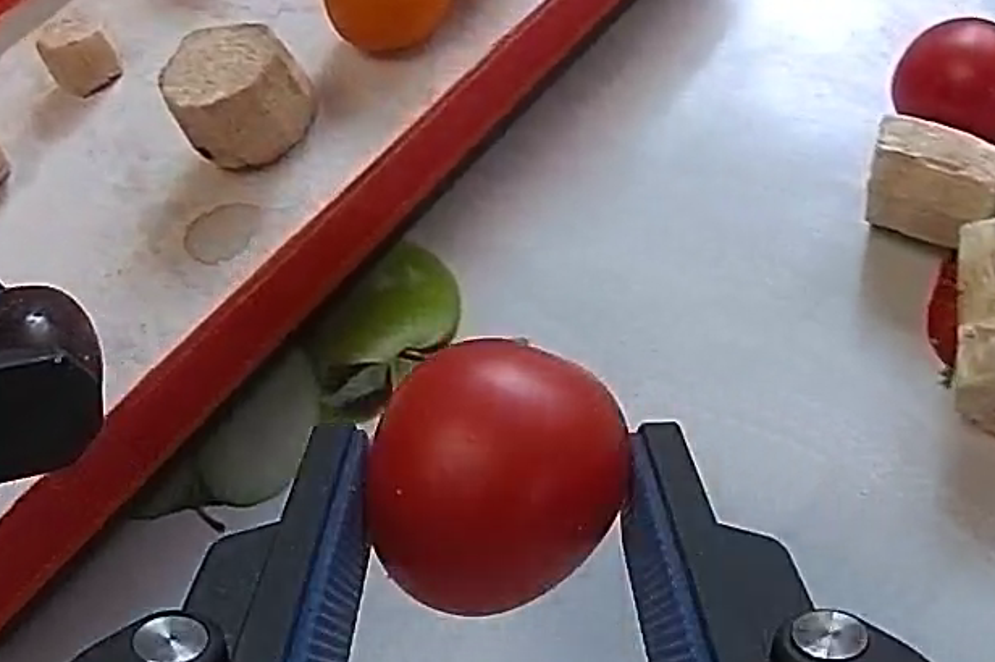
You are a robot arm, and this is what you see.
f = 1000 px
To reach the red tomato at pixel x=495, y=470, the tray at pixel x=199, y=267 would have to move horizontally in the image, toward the right.
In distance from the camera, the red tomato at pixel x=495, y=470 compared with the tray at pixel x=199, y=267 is closer.
